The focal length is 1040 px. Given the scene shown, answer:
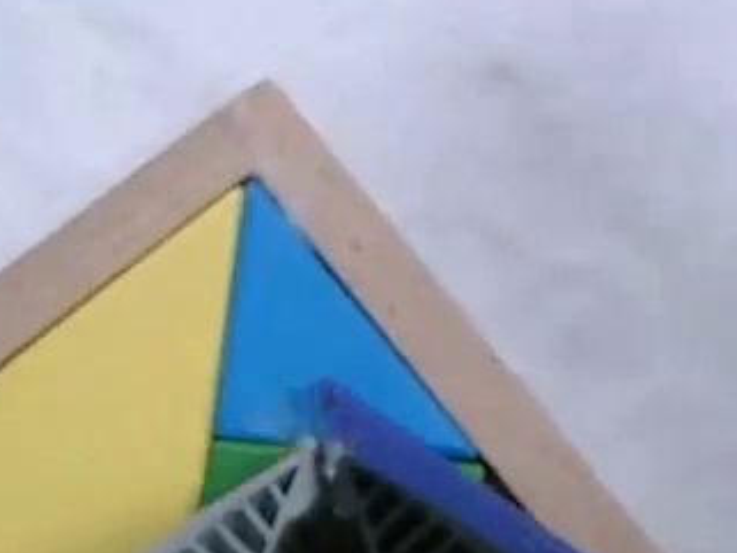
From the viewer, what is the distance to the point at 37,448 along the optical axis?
0.123 meters

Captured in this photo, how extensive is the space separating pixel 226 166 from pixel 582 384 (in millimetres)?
53

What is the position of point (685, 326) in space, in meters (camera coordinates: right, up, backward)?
(0.040, -0.006, -0.133)

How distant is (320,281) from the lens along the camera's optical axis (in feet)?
0.424

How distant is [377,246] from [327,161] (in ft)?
0.041

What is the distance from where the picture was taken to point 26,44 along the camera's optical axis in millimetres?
133

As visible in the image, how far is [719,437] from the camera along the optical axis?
0.431ft

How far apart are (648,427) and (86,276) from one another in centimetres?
7.3

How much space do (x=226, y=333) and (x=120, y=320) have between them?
0.013 meters

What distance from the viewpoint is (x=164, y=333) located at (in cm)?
12.7

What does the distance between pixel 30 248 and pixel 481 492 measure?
0.062 metres

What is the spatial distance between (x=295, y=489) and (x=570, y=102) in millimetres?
60

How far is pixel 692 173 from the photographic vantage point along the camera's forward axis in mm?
134

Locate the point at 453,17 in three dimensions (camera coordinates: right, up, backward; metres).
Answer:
(0.011, 0.033, -0.135)

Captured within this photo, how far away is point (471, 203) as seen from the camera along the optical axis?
13.4cm

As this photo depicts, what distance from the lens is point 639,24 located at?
13.6cm

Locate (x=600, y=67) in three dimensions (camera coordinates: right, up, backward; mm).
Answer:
(30, 27, -135)

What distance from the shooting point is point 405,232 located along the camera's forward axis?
0.444 ft
